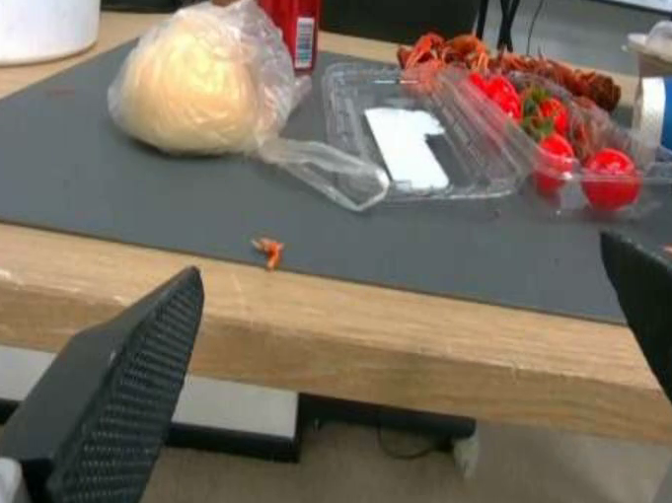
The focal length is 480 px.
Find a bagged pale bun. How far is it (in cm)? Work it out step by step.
Position in the image: (183, 94)
Edge pixels: (116, 79), (254, 84)
Size in the image = √((254 − 116)² + (84 − 79)²) = 138 px
Real size ≈ 7.9 cm
Distance = focal length × real size ÷ size in the image = 480 × 7.9 ÷ 138 = 27.5 cm
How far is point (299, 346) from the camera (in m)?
0.180
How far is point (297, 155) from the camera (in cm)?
26.0
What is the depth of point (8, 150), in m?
0.254
